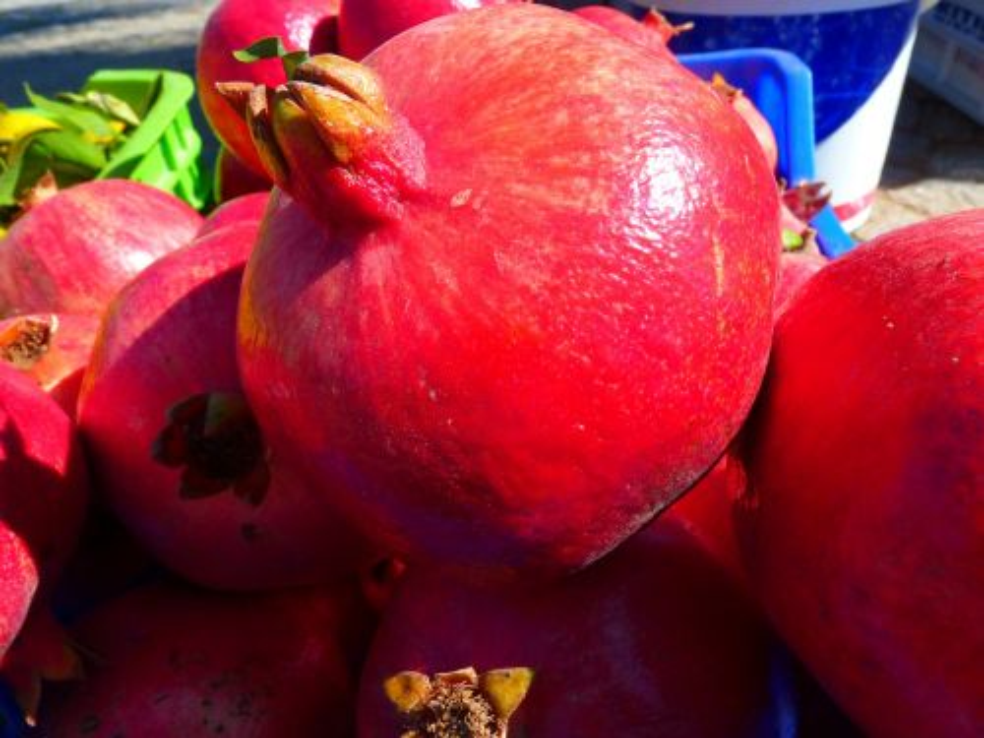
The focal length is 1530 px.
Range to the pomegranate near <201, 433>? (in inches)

15.3 in

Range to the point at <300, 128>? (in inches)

13.3 in

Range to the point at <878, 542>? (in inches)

13.4 in

